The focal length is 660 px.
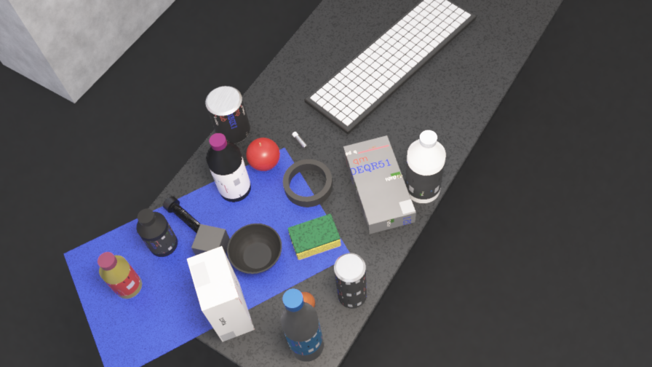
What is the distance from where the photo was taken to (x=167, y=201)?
1314 millimetres

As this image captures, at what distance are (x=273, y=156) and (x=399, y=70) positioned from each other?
0.353 m

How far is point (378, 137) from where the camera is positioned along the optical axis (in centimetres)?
134.6

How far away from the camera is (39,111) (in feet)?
7.456

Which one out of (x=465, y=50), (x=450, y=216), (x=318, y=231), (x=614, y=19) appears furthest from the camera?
(x=614, y=19)

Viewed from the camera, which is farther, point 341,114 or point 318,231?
point 341,114

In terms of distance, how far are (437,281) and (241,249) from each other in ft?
2.530

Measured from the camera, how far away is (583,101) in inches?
84.31

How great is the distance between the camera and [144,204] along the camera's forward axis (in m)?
2.055

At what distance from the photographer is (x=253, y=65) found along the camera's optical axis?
2311 millimetres

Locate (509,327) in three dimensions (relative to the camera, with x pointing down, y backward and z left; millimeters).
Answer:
(386, -1785, -492)

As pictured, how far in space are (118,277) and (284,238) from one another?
1.027 ft

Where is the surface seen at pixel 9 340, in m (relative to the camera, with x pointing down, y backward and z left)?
(0.439, -1.861, 0.886)

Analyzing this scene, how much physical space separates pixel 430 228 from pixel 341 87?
2.179 feet

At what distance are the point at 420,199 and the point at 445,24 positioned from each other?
46.3 cm

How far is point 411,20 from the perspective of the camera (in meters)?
1.539

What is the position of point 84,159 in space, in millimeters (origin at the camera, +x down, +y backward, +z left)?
(-77, -2157, 786)

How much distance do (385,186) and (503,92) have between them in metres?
0.366

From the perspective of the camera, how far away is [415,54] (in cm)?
148.5

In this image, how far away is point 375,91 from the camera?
1436mm

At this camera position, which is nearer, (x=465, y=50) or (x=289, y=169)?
(x=289, y=169)

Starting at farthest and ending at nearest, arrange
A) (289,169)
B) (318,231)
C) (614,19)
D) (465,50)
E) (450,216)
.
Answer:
(614,19) > (450,216) > (465,50) > (289,169) > (318,231)
